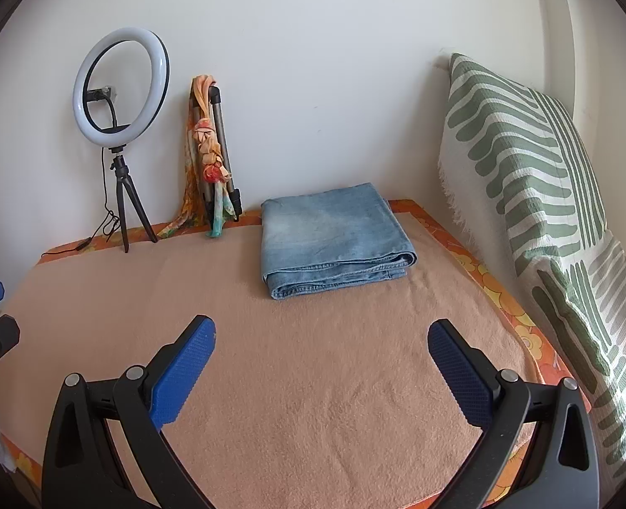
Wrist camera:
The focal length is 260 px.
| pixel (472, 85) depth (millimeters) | 399 |
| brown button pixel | Brown button not found. |
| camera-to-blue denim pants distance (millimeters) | 422 |
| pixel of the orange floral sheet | (485, 283) |
